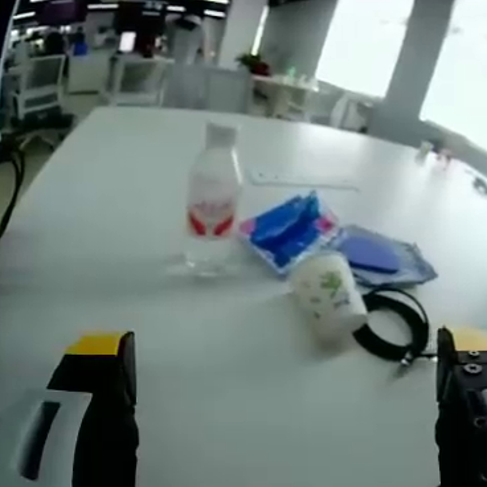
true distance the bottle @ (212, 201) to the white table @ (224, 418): 19.8 centimetres
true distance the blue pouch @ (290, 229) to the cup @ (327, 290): 12.8 centimetres
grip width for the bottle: 4.9 centimetres
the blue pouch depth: 38.4 centimetres
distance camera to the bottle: 26.4 centimetres
